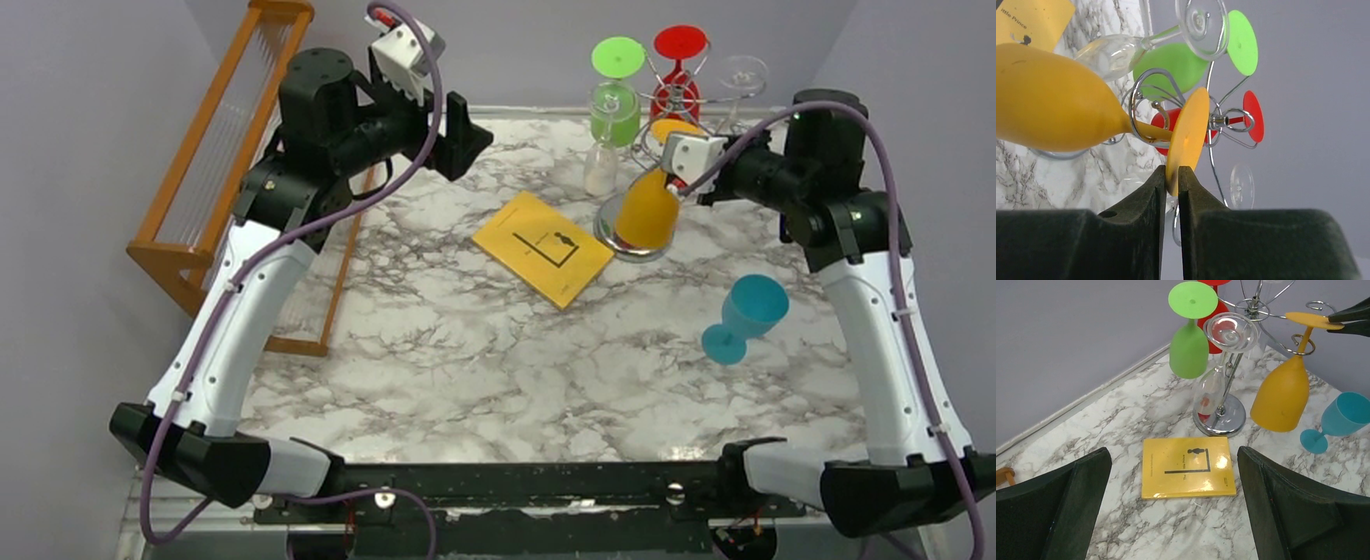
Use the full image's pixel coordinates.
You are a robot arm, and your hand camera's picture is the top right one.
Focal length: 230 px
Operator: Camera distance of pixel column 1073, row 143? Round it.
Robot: approximately 17 centimetres
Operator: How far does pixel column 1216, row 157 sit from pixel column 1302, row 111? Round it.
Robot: approximately 25 centimetres
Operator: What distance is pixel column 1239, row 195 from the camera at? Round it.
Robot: approximately 30 centimetres
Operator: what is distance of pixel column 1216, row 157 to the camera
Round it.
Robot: approximately 65 centimetres
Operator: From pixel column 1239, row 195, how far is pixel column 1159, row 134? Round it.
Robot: approximately 18 centimetres
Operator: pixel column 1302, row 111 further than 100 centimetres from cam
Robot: no
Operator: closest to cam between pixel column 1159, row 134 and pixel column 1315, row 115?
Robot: pixel column 1159, row 134
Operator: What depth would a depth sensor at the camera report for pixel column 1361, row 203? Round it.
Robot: approximately 48 centimetres
